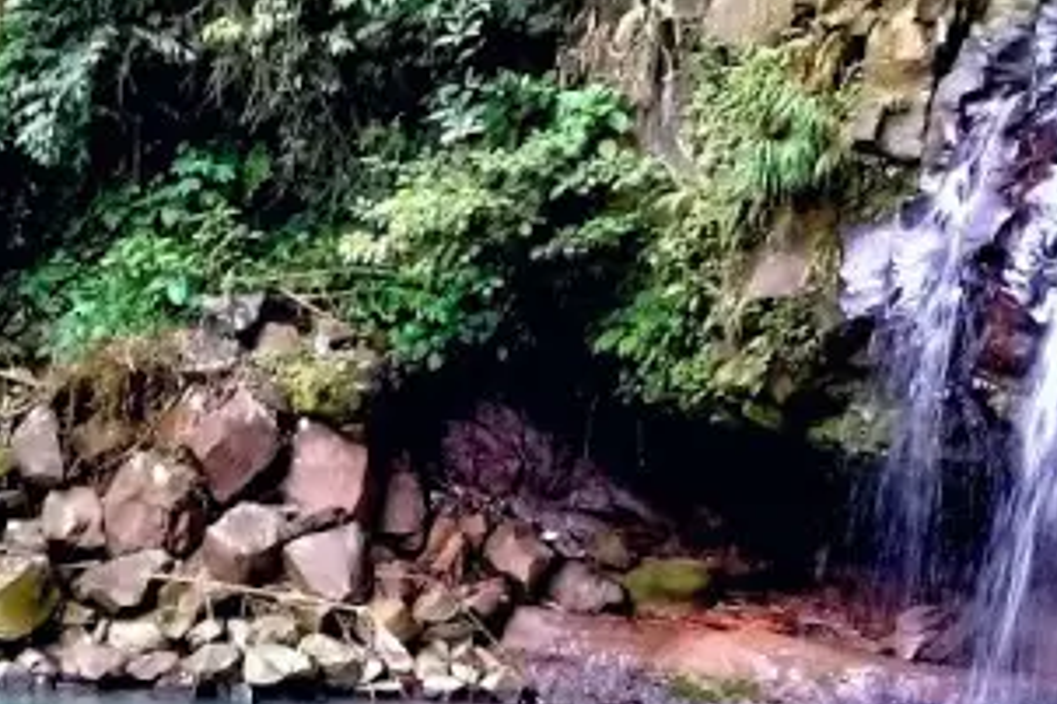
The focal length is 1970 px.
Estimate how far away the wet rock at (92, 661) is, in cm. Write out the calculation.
Endpoints: (57, 660), (127, 660)
Actual span ≈ 37.2 cm
Apparent span = 127 − 57 = 70 px
Depth = focal length × actual span / apparent span = 1970 × 37.2 / 70 = 1046.9 cm
